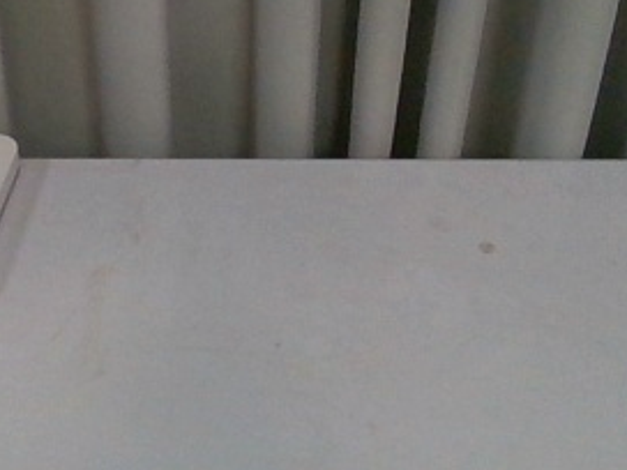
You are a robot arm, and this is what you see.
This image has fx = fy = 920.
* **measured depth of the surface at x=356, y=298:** 472 millimeters.
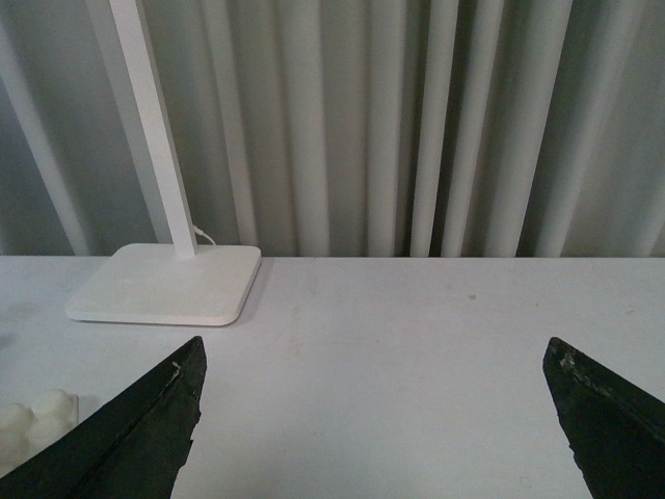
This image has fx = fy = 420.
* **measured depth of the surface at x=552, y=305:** 480 millimeters.
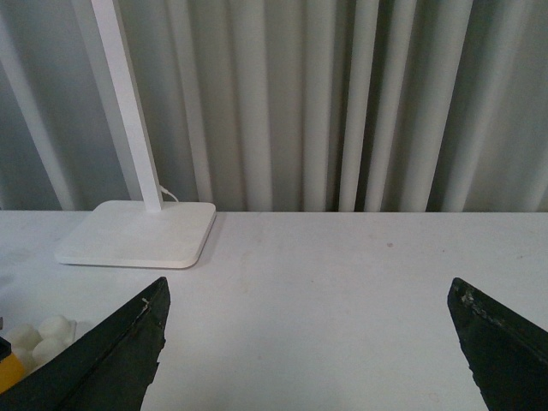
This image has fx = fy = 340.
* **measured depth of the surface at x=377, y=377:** 315 millimeters.
